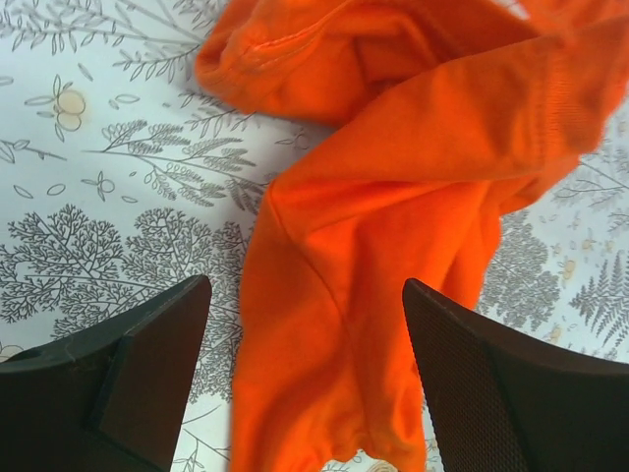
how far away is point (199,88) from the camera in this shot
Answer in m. Looks like 0.178 meters.
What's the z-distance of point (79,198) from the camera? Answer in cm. I'd say 16.9 centimeters.
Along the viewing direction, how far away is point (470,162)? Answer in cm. The camera is 15.0 centimeters from point (470,162).
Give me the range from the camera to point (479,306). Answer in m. Its depth is about 0.283 meters.
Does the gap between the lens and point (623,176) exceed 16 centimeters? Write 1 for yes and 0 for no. 1
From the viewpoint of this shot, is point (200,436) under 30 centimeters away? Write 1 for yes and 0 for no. 1
